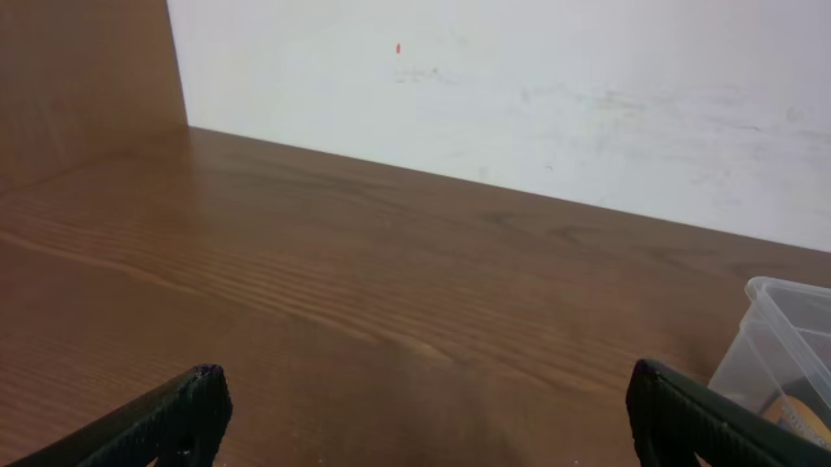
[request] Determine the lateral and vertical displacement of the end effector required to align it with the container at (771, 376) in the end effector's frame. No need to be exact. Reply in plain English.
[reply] Shift 20 cm right and 10 cm down.
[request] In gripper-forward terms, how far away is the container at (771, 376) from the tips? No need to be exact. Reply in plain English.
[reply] That'd be 11 cm.
